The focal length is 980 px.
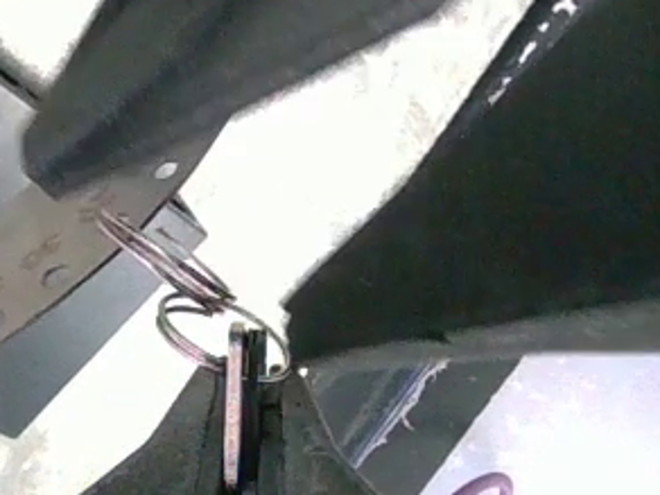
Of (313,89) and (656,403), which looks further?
(656,403)

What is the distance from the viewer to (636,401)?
1.839ft

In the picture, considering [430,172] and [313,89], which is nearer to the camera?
[430,172]

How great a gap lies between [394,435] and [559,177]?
14.18 inches

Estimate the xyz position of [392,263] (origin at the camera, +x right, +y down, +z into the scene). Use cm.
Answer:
(0.8, 0.2, 13.4)

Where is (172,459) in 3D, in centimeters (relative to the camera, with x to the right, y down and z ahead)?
(-1.7, 2.3, 10.3)

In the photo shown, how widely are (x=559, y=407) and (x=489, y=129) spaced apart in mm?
417

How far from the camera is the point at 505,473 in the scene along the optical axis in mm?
532

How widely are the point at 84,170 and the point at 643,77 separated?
0.068 m

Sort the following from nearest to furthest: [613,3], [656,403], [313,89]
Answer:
1. [613,3]
2. [313,89]
3. [656,403]

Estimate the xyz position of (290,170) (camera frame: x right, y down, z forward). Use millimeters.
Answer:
(-15, -28, 361)

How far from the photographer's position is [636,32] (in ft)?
0.415

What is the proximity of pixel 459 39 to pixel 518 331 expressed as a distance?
26.6 cm

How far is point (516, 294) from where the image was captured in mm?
117

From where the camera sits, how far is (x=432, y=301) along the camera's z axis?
126 millimetres

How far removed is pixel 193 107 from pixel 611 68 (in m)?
0.059

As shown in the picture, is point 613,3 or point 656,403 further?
point 656,403

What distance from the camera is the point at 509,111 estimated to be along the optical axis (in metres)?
0.134

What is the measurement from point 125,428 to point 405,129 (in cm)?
16.3

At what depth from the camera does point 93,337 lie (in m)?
0.327

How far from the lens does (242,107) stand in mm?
95

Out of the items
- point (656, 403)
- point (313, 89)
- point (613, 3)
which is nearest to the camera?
point (613, 3)

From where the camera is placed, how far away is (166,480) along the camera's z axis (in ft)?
0.317
